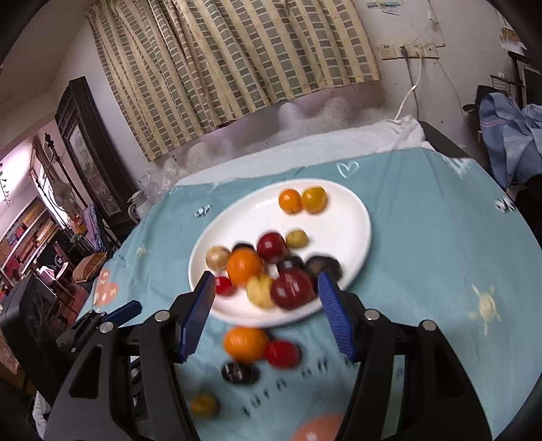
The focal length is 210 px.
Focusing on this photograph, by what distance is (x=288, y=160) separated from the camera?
52.0 centimetres

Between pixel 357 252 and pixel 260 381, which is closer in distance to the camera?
pixel 260 381

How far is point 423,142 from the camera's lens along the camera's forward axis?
30.7 centimetres

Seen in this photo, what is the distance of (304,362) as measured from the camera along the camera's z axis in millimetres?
162

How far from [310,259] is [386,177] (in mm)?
200

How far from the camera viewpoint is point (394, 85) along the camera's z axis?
708mm

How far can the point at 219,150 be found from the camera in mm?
1184

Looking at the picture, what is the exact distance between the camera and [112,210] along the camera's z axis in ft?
4.845

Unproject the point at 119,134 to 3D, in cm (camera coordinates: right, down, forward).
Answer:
(-116.6, -68.1, 122.3)

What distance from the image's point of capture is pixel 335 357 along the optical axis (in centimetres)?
15.0

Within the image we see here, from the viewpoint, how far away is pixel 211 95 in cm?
83.1

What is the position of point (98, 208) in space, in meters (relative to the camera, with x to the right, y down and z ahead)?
(-1.638, -0.128, 1.517)

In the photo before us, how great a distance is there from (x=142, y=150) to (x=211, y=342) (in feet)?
4.581

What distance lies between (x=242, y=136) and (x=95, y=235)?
1698 mm

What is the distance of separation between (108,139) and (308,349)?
1858 millimetres

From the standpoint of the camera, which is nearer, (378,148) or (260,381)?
(260,381)

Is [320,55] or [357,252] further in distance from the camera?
[320,55]
